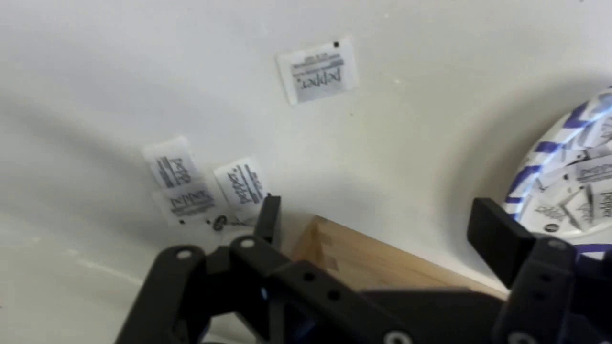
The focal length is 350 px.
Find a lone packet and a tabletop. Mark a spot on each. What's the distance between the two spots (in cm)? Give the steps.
Lone packet: at (318, 71), depth: about 18.3 cm
Tabletop: at (420, 119), depth: about 20.1 cm
Offset across the image: about 6.3 cm
Depth offset = 20.1 - 18.3 = 1.8 cm
Distance = sqrt(offset across the image^2 + depth offset^2) = sqrt(6.3^2 + 1.8^2) = 6.6 cm
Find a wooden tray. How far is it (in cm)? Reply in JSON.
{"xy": [378, 256], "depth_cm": 22.1}
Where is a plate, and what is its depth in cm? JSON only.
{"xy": [538, 159], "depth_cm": 17.9}
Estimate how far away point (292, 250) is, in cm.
23.4
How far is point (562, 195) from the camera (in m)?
0.233
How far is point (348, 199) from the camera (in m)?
0.222
